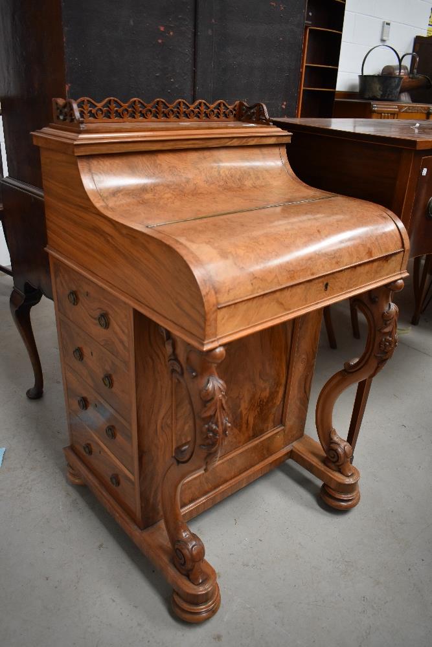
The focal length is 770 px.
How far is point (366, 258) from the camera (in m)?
1.441
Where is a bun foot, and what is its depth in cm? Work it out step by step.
Position in the image: (196, 609)
Edge pixels: (173, 610), (219, 603)
Size in the image = √((219 - 173)² + (610 - 603)²) = 47 px
Physical size ≈ 9.4 cm
Depth = focal length × physical size / size in the image = 770 × 9.4 / 47 = 154.0 cm
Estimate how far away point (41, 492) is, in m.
1.873
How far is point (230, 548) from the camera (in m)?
1.722
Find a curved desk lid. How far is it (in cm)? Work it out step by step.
Position in the image: (214, 228)
Edge pixels: (45, 189), (403, 272)
Size in the image = √((403 - 45)² + (272 - 189)²) = 367 px
Physical size ≈ 66.9 cm
Depth = focal length × physical size / size in the image = 770 × 66.9 / 367 = 140.4 cm
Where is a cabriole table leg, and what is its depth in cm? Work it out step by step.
Position in the image: (187, 464)
Edge pixels: (190, 620), (195, 350)
Size in the image = √((195 - 190)² + (620 - 350)²) = 270 px
Physical size ≈ 48.8 cm
Depth = focal length × physical size / size in the image = 770 × 48.8 / 270 = 139.2 cm
